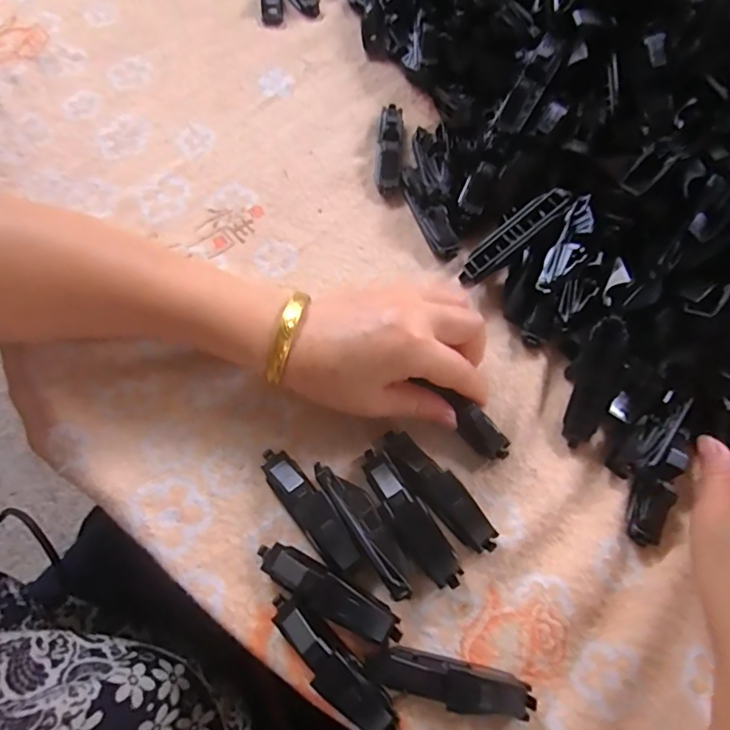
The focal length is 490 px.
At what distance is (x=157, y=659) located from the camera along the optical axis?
0.918 ft

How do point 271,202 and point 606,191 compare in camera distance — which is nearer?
point 606,191

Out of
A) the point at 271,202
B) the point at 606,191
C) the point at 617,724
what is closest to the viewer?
the point at 617,724

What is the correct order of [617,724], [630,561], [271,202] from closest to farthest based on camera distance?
[617,724], [630,561], [271,202]

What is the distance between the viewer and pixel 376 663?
24.7cm

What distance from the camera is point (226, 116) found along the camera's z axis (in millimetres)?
377

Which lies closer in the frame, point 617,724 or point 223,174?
point 617,724

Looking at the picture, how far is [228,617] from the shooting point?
25.5 cm

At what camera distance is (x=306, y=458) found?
0.944 feet

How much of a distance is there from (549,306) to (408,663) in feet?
0.723

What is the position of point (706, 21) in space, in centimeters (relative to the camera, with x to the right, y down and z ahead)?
(19.6, -19.7, 28.1)

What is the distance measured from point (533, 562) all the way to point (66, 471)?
0.268 metres

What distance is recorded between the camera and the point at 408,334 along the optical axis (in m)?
0.247

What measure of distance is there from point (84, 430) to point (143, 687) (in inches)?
5.55

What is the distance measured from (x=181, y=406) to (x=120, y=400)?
35 millimetres

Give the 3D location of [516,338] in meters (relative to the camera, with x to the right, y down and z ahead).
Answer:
(0.099, -0.017, 0.321)

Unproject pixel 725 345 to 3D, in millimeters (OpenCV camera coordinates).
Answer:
(210, -11, 287)

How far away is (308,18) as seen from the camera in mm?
426

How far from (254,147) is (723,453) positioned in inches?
14.44

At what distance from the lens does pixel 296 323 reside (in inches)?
10.11

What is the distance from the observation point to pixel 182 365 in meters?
0.298

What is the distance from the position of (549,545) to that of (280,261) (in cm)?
24.4

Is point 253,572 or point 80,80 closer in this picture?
point 253,572
